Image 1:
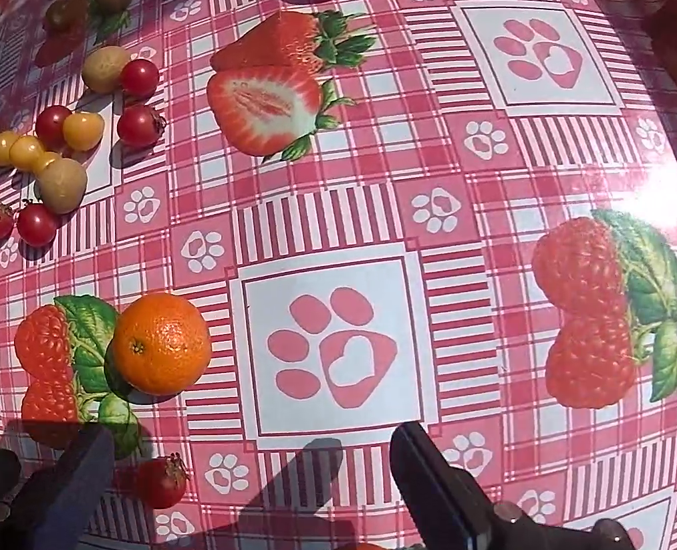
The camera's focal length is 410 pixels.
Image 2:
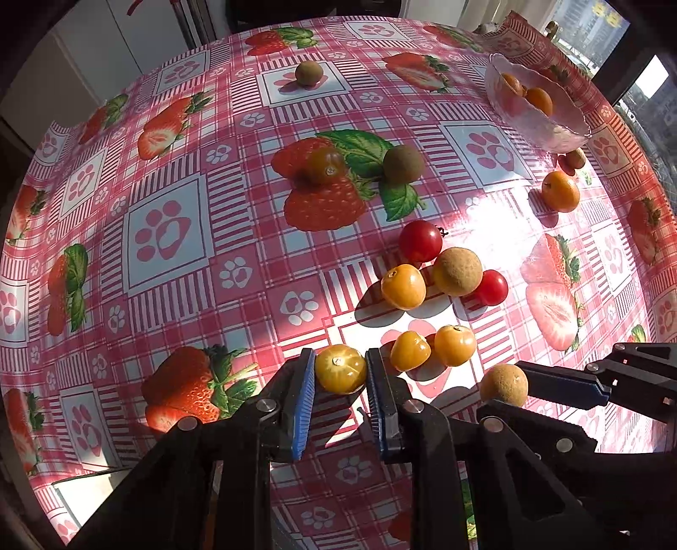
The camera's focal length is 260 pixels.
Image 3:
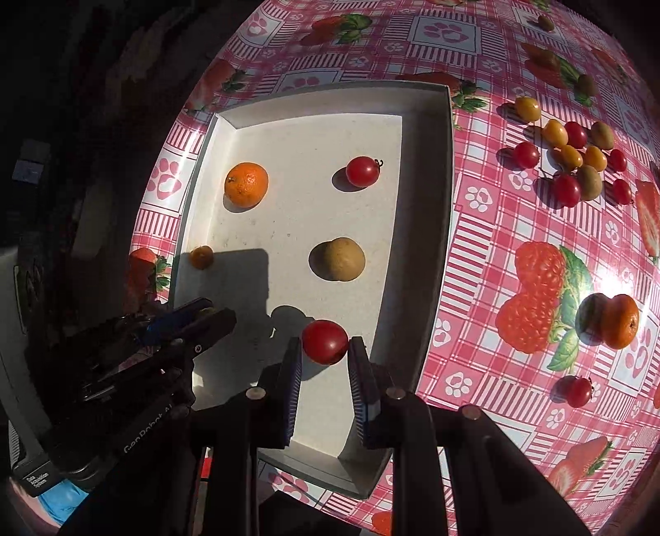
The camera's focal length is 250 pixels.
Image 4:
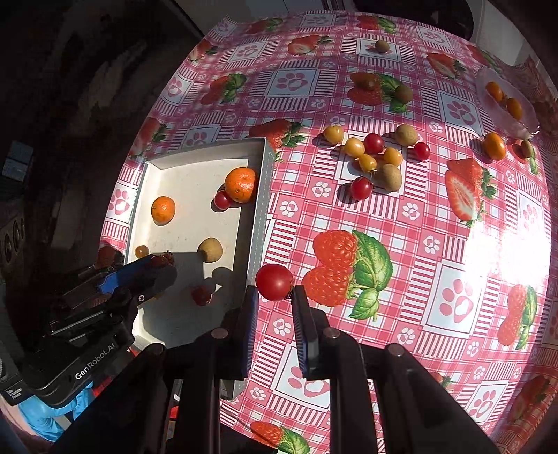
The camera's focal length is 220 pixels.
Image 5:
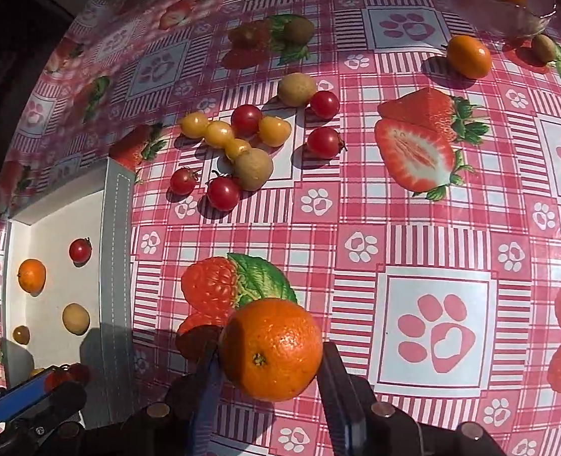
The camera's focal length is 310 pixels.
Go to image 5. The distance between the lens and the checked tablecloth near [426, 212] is 172mm.
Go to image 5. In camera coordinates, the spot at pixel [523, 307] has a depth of 139mm.
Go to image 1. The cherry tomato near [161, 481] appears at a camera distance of 136mm.
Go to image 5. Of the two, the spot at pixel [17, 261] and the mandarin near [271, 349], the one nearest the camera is the mandarin near [271, 349].
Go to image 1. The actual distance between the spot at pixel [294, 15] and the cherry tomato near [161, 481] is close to 226mm.
